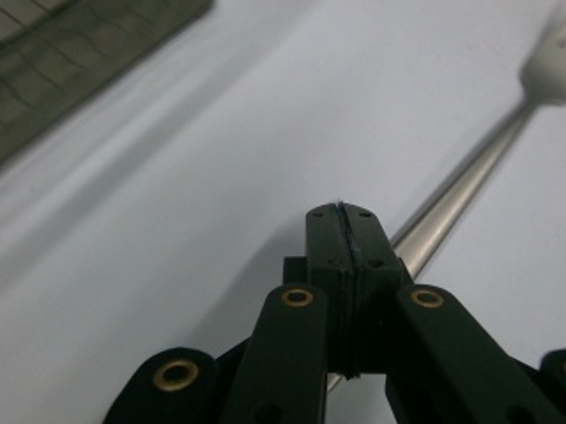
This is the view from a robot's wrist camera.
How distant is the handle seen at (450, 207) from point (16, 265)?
Straight line: 0.132 meters.
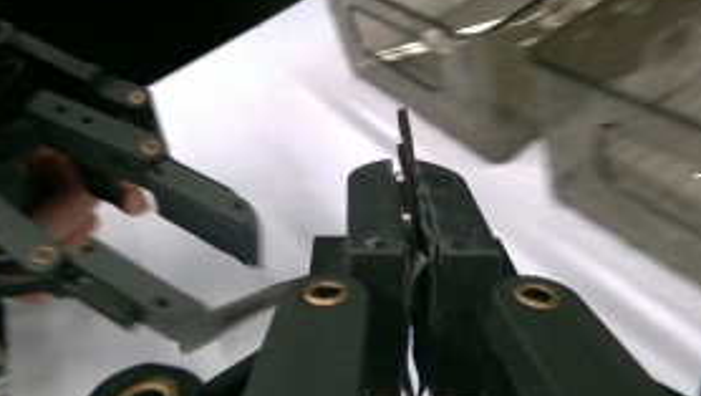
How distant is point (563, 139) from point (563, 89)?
Straight line: 0.027 meters.
